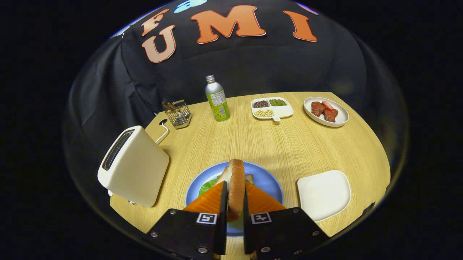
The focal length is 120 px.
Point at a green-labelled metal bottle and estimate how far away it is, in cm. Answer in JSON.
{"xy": [217, 99], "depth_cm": 38.4}
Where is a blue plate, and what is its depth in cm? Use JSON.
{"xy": [267, 180], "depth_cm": 23.0}
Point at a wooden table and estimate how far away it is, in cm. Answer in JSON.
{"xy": [253, 141], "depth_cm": 34.9}
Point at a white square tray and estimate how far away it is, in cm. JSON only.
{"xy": [323, 193], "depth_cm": 17.3}
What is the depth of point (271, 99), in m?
0.500
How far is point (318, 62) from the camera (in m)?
0.411
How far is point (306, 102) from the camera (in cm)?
42.7
